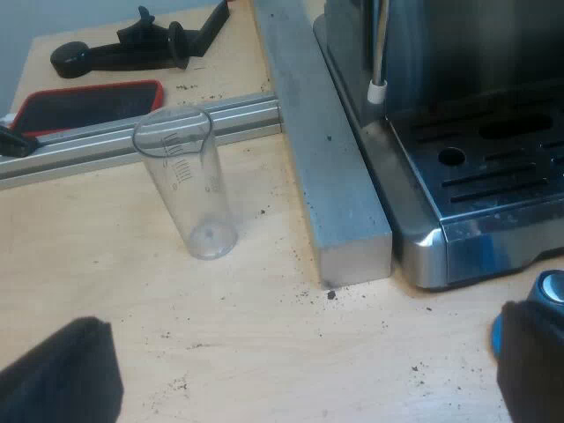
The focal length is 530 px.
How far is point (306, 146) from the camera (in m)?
0.413
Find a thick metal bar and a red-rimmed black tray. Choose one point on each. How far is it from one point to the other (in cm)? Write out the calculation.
Thick metal bar: at (328, 176), depth: about 39.0 cm
Red-rimmed black tray: at (88, 104), depth: about 54.3 cm
Difference in the image plane: about 24.6 cm
Depth difference = 54.3 - 39.0 = 15.3 cm
Straight-line distance = sqrt(difference in the image plane^2 + depth difference^2) = sqrt(24.6^2 + 15.3^2) = 29.0 cm
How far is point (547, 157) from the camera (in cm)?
37.2
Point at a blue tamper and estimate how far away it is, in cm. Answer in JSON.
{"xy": [550, 286], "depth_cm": 29.0}
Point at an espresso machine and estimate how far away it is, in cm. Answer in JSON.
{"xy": [423, 238], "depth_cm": 34.3}
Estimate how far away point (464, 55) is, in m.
0.396
